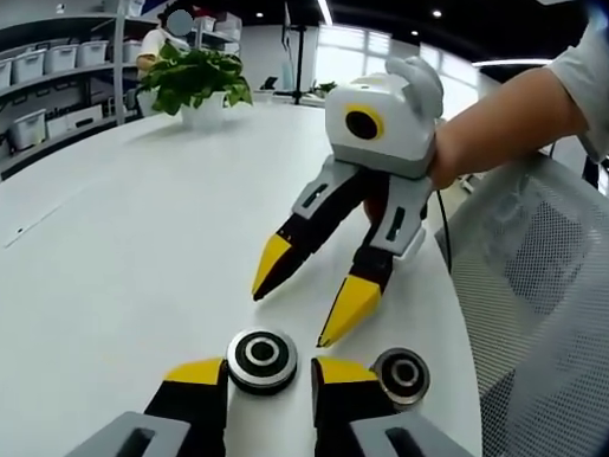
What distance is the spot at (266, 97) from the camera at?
172.5 cm
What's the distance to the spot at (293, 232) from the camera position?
18.2 cm
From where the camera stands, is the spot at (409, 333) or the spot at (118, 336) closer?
the spot at (118, 336)
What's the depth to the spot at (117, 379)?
10.7 cm
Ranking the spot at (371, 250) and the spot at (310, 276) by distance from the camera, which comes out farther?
the spot at (310, 276)
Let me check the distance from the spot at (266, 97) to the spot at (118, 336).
193.1 cm
